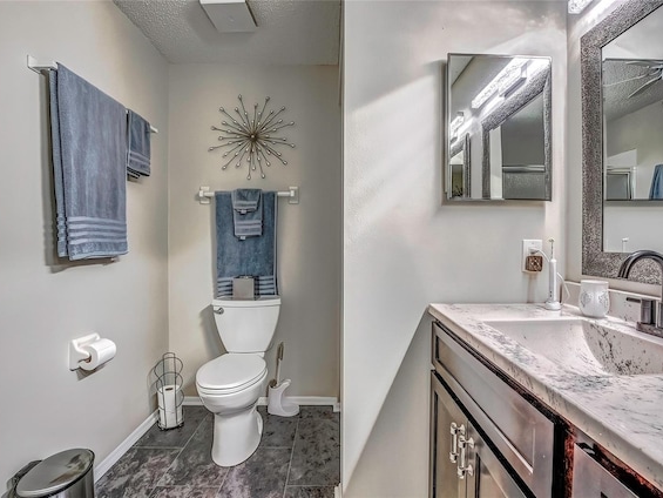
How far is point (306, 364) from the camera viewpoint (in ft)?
7.61

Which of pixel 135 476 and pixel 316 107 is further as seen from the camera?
pixel 316 107

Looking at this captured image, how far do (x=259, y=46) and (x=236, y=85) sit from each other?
334mm

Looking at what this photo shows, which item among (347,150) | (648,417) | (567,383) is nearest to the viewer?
(648,417)

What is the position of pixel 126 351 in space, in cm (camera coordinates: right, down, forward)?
(-113, 57, 183)

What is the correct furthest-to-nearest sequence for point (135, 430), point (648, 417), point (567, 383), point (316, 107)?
point (316, 107) → point (135, 430) → point (567, 383) → point (648, 417)

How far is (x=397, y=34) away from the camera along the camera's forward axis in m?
1.30

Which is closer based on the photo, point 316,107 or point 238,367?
point 238,367

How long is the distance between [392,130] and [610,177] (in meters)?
0.80

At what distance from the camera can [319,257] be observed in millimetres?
2309

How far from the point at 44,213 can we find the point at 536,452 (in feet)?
5.81

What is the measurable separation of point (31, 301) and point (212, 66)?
1.82 meters

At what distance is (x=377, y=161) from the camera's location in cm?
131

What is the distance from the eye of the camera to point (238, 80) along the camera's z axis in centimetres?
230

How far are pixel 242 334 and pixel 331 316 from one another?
61 cm

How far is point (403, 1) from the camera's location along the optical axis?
1.30m

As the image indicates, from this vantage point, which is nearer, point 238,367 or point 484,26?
point 484,26

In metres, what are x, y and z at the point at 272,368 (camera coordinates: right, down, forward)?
(-0.41, 0.84, 2.31)

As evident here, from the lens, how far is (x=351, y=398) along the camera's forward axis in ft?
4.31

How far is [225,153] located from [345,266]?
4.80 feet

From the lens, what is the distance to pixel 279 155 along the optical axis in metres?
2.29

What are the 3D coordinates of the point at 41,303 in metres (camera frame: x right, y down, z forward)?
(-1.14, 0.21, 1.31)

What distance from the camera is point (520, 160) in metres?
1.30
